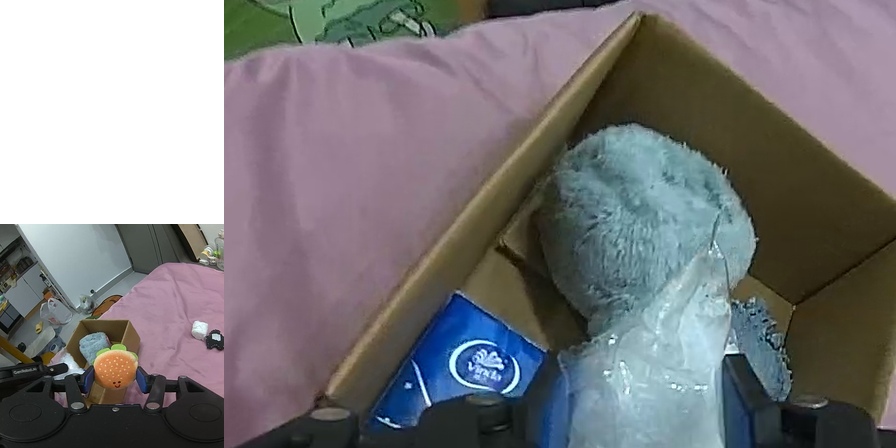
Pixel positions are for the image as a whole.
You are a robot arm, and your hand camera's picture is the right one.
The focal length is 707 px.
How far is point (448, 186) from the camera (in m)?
0.30
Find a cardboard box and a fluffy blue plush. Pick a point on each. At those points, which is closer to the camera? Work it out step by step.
Cardboard box: at (855, 271), depth ≈ 31.5 cm
Fluffy blue plush: at (638, 223), depth ≈ 24.6 cm
Compare the depths: 24.6 < 31.5
Closer: fluffy blue plush
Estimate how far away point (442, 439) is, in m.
0.09
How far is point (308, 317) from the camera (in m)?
0.24
